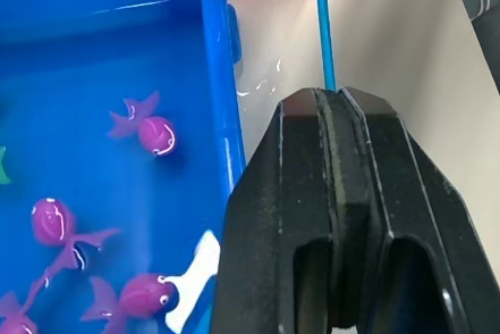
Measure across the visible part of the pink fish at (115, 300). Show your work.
True size: about 2.5 cm
Endpoints: (92, 277), (134, 318)
Apparent size = sqrt((134 - 92)^2 + (318 - 277)^2) = 59 px
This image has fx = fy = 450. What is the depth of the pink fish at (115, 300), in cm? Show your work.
Distance from the camera = focal length * true size / apparent size = 450 * 2.5 / 59 = 19.1 cm
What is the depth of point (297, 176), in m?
0.06
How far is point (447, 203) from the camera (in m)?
0.06
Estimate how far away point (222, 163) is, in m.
0.15
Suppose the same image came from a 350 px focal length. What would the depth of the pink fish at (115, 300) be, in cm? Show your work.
Distance from the camera = focal length * true size / apparent size = 350 * 2.5 / 59 = 14.8 cm
